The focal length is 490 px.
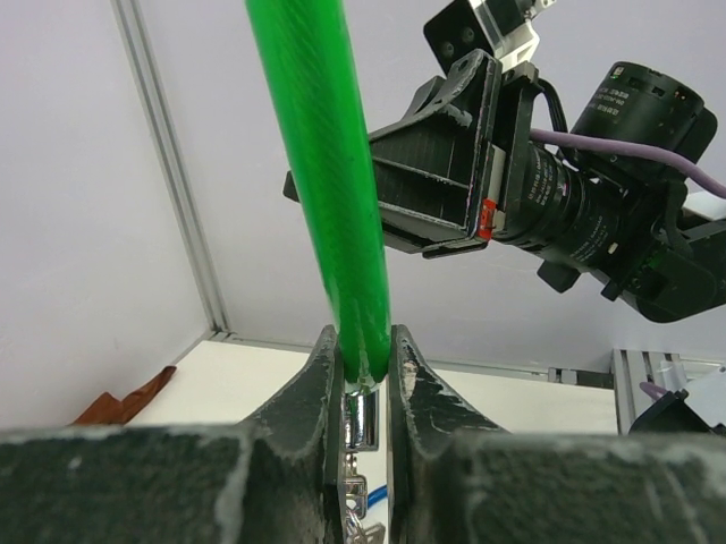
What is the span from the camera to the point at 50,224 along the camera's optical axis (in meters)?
0.680

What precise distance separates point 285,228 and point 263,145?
0.473 ft

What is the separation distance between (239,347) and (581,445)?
90.0 centimetres

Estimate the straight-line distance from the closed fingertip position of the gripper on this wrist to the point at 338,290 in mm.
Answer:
54

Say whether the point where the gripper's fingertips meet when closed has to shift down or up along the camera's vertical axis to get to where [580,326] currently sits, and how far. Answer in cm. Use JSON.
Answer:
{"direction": "down", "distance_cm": 6.5}

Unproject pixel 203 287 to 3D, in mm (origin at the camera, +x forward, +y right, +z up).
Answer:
(957, -308, -30)

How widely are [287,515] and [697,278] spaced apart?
12.86 inches

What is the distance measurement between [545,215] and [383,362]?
189mm

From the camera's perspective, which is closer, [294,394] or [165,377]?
[294,394]

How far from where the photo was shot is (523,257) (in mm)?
724

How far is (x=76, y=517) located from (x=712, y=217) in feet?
1.214

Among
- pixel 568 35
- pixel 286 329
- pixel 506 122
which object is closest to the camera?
pixel 506 122

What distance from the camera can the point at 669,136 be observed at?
10.49 inches

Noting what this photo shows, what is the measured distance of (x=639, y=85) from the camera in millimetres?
265

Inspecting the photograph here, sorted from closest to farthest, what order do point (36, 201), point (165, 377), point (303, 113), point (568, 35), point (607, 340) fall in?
point (303, 113) → point (568, 35) → point (36, 201) → point (607, 340) → point (165, 377)

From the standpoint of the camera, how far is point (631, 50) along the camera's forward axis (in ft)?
1.849

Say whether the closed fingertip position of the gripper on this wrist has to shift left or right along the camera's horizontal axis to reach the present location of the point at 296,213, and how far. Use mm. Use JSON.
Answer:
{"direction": "left", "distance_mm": 114}

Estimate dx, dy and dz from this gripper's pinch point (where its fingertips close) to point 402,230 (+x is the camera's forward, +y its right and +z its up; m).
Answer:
(0.099, 0.018, 0.040)

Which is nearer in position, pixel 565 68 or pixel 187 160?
pixel 565 68

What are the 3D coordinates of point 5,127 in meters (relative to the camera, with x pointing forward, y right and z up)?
(0.622, -0.449, 0.181)

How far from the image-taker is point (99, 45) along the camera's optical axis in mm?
733

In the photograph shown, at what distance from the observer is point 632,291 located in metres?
0.300

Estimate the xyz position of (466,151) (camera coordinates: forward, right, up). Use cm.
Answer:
(23.9, 5.1, 5.9)

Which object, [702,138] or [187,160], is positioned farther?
[187,160]

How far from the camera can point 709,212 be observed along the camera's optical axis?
310mm

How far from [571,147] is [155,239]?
74.7 centimetres

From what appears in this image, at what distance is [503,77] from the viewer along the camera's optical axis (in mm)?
250
